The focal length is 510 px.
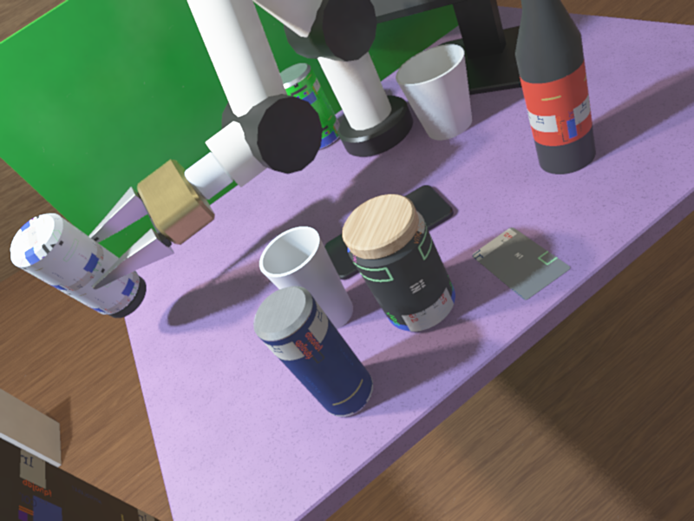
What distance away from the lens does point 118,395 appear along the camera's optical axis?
186.5 cm

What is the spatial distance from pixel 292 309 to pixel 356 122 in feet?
1.39

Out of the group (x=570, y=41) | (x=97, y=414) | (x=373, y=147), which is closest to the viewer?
(x=570, y=41)

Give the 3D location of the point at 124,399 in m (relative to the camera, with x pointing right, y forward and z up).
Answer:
(-0.802, 1.834, -0.502)

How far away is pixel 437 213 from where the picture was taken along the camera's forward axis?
593 mm

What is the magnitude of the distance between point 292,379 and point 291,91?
17.37 inches

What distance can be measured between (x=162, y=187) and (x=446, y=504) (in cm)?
93.9

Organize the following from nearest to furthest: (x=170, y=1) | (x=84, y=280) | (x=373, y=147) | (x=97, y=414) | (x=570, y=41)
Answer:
1. (x=570, y=41)
2. (x=84, y=280)
3. (x=373, y=147)
4. (x=170, y=1)
5. (x=97, y=414)

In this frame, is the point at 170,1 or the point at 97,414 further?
the point at 97,414

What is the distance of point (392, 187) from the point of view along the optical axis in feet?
2.23

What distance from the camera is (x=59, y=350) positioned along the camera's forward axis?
224.4cm

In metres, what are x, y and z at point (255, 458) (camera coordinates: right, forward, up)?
(-0.086, 0.481, -0.186)

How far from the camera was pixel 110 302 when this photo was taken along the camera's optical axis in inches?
23.65

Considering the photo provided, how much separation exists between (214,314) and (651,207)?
1.656 ft

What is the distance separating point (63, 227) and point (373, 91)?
0.43 m

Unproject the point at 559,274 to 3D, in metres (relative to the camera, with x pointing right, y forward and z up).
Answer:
(0.199, 0.475, -0.013)

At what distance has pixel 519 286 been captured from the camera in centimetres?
48.5

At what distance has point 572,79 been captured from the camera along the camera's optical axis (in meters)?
0.49

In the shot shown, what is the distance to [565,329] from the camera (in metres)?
1.30

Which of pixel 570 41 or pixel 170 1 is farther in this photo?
pixel 170 1

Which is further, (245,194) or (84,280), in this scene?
(245,194)

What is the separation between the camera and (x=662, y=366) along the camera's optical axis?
1.14m

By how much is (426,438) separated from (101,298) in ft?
2.99
